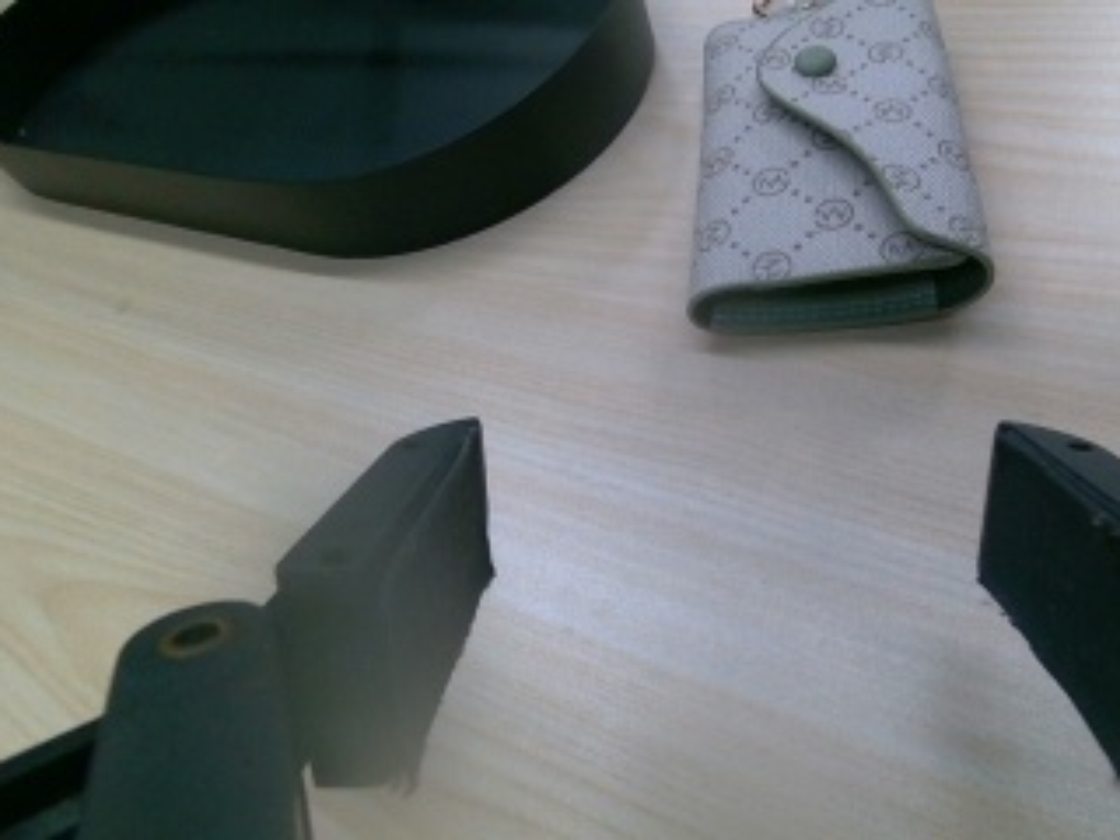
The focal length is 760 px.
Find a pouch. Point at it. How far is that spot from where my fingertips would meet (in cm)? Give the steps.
Where the fingertips would meet: at (727, 463), depth ≈ 11.2 cm
Pouch: at (834, 159), depth ≈ 17.4 cm
Forward = object depth - fingertip depth = 17.4 - 11.2 = 6.2 cm
Right of the fingertips ≈ 2.9 cm
Down from the fingertips ≈ -6.6 cm
Straight-line distance = √(forward² + right² + down²) = √(6.2² + 2.9² + (-6.6)²) = 9.5 cm
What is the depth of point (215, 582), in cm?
17.5
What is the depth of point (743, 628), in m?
0.143
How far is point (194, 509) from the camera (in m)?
0.188
